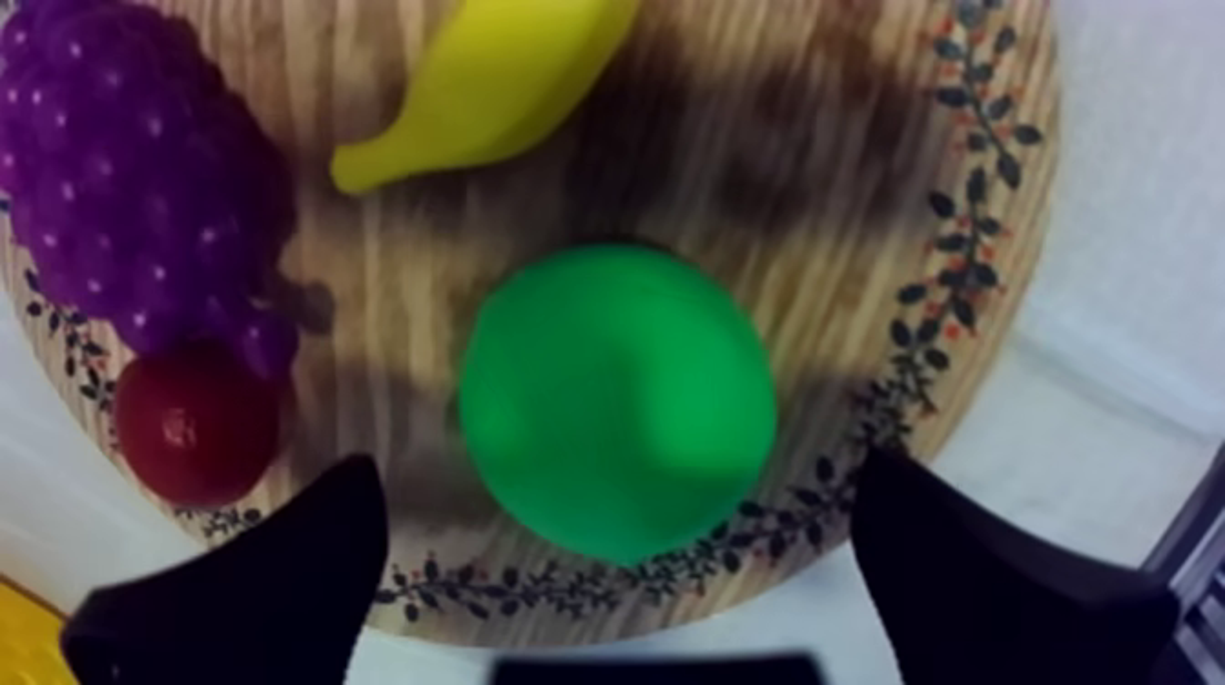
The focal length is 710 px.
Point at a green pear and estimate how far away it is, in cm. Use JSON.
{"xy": [617, 401], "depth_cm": 13.6}
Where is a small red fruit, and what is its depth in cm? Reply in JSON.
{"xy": [197, 423], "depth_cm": 15.7}
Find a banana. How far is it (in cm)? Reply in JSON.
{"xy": [487, 84], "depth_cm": 14.2}
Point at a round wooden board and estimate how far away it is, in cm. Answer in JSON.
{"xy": [832, 172], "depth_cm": 16.9}
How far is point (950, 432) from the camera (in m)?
0.185
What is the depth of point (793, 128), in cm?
16.6
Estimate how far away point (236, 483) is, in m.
0.171
